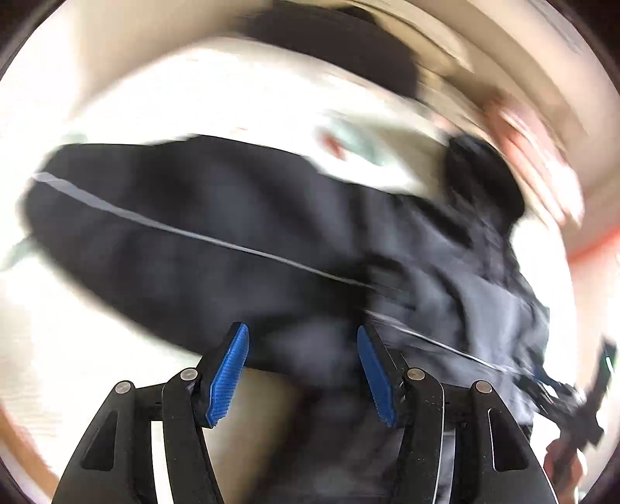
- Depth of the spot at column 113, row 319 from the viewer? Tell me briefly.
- Approximately 170 millimetres.
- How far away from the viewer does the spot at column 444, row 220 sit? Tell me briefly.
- Estimated at 282 millimetres.
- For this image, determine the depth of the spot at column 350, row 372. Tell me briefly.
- Depth: 194 millimetres.
